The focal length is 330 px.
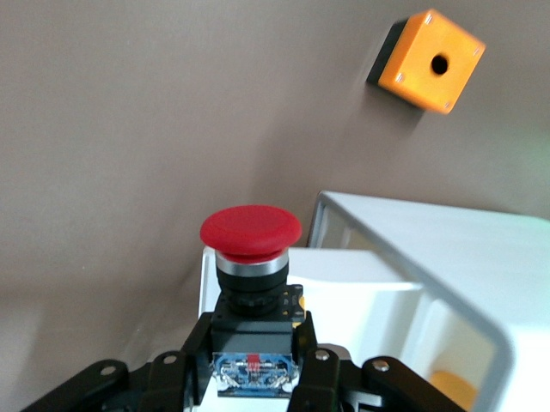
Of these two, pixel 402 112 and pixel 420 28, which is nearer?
pixel 420 28

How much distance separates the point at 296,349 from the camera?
137 mm

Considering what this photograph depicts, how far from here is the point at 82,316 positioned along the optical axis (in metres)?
0.400

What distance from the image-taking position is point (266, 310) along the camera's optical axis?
0.135 meters

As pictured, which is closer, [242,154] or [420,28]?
[420,28]

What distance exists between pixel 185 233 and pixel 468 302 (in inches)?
11.82

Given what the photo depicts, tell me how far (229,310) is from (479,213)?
0.430 meters

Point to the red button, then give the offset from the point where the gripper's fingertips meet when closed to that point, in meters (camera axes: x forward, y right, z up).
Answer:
[251,249], offset (-0.042, 0.001, 0.044)

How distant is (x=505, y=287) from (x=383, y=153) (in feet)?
0.743

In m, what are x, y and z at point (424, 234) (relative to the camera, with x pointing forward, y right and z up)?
(0.313, 0.139, -0.026)

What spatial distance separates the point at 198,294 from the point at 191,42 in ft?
0.964

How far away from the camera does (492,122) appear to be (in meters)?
0.434

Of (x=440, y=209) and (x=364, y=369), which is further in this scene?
(x=440, y=209)

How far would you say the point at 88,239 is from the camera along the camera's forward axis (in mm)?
373

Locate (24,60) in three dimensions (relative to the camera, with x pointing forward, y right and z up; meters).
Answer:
(0.308, -0.236, 0.137)

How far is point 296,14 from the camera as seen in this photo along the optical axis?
1.128 ft

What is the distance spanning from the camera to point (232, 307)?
13.7 cm

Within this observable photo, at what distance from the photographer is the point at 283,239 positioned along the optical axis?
0.126 meters
